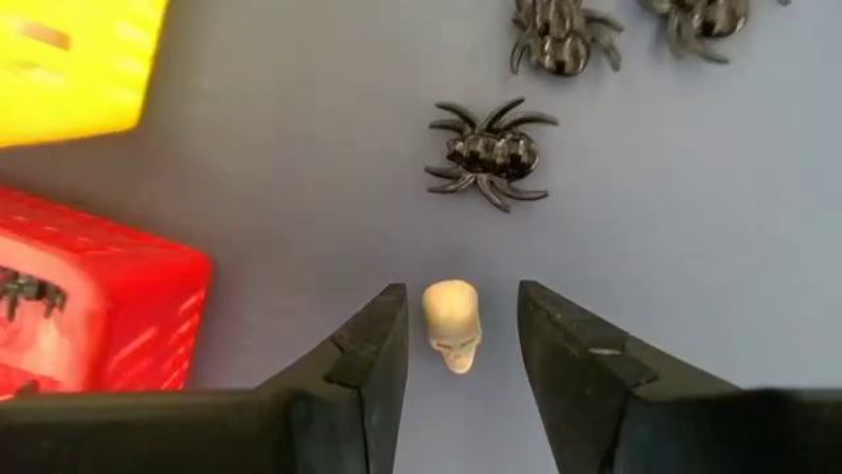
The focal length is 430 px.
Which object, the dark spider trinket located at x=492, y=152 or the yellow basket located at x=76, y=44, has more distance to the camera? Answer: The dark spider trinket
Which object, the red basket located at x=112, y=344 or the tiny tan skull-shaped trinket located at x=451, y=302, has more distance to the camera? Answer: The tiny tan skull-shaped trinket
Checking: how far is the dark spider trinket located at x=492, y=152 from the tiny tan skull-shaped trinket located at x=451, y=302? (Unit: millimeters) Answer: Approx. 39 millimeters
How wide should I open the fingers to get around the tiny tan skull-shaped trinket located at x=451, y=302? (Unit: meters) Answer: Approx. 0.013 meters
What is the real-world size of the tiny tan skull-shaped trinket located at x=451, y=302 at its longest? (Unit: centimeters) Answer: Approx. 2.5 centimeters
